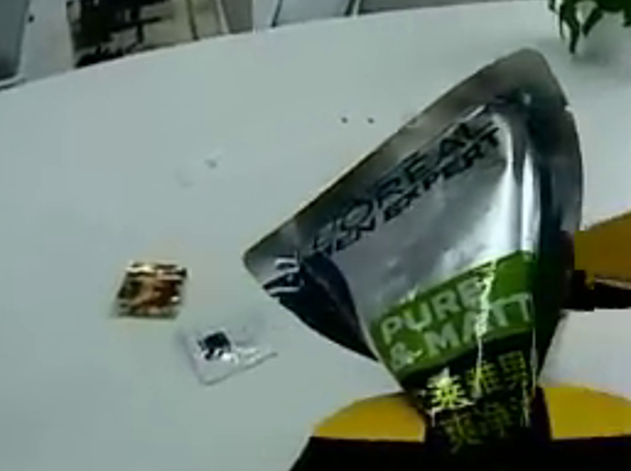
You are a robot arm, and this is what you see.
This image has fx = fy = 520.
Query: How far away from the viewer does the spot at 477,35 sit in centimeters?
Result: 109.0 centimetres
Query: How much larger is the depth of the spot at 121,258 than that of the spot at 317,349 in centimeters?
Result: 10.3 centimetres
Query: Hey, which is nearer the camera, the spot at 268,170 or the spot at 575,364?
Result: The spot at 575,364
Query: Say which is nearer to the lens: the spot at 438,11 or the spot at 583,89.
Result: The spot at 583,89
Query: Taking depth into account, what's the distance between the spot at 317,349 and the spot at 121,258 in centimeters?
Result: 22.6 centimetres
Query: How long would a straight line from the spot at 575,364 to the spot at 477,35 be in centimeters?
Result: 95.5 centimetres
